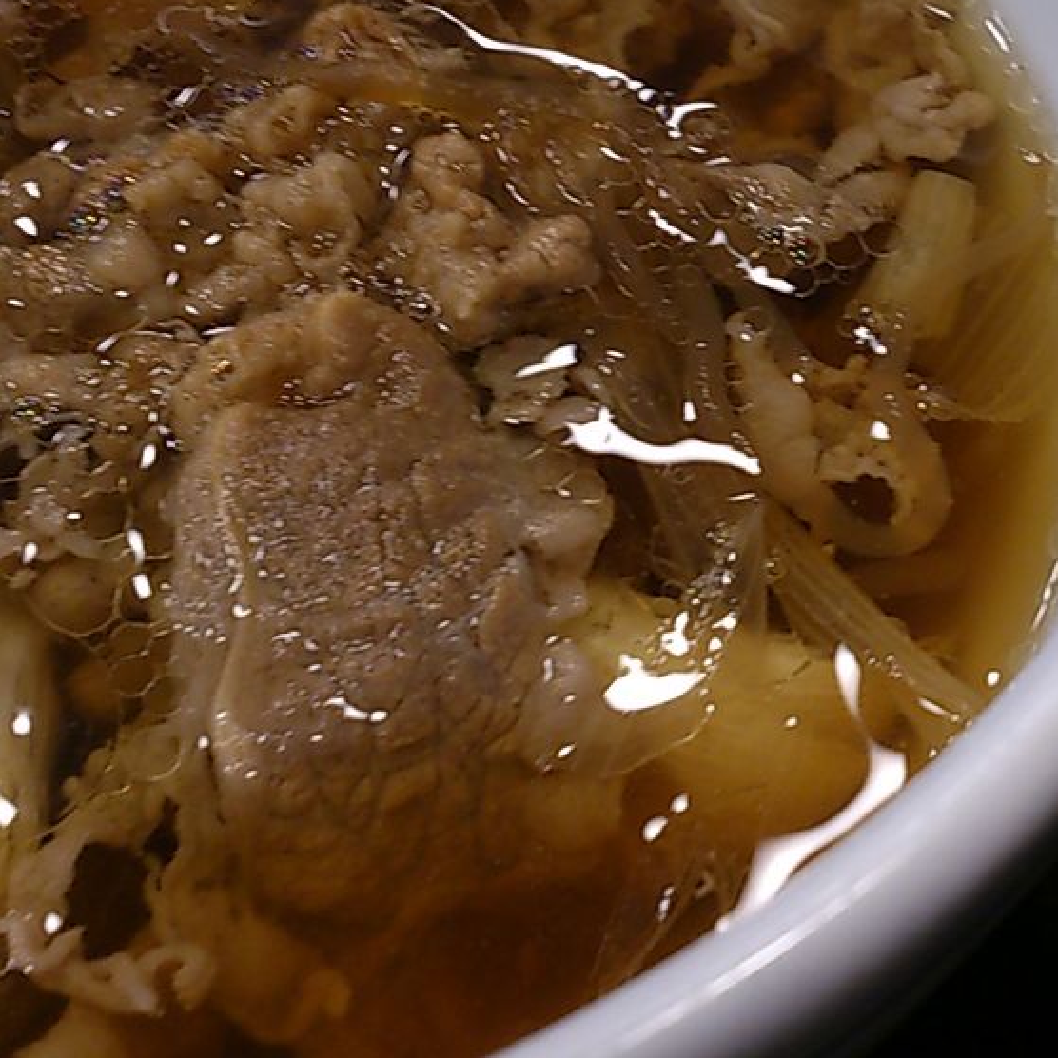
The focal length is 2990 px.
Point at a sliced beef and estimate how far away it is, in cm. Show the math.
Pixel: (372, 606)
Opposite edges: (333, 293), (406, 893)
Apparent size = sqrt((406 - 333)^2 + (893 - 293)^2) = 604 px
Actual size: about 4.6 cm
Depth = focal length * actual size / apparent size = 2990 * 4.6 / 604 = 22.8 cm
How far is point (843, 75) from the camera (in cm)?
28.6
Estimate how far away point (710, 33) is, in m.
0.290
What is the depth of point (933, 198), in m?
0.274
